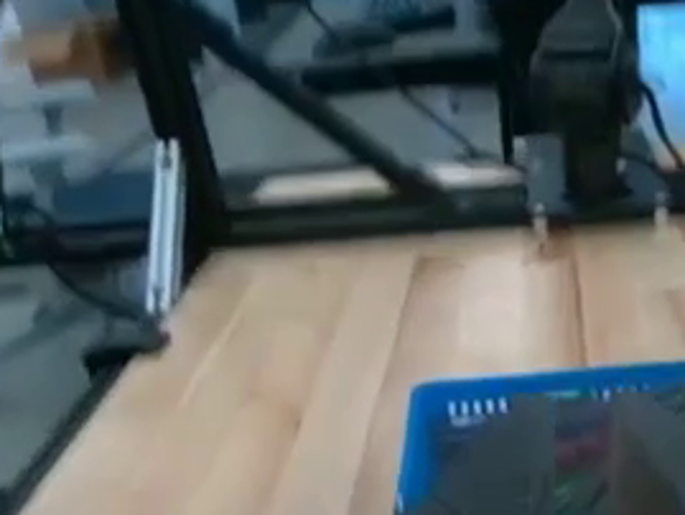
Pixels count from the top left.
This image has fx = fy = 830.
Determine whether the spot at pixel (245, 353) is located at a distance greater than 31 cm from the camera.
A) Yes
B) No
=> A) Yes
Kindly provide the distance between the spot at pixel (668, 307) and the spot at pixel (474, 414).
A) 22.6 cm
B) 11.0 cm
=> A) 22.6 cm
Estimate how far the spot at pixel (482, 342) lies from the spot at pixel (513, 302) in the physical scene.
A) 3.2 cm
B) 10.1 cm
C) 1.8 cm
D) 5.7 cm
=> D) 5.7 cm
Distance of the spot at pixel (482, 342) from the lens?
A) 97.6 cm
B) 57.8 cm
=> B) 57.8 cm
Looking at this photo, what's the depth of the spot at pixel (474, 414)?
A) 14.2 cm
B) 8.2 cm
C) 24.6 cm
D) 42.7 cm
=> D) 42.7 cm
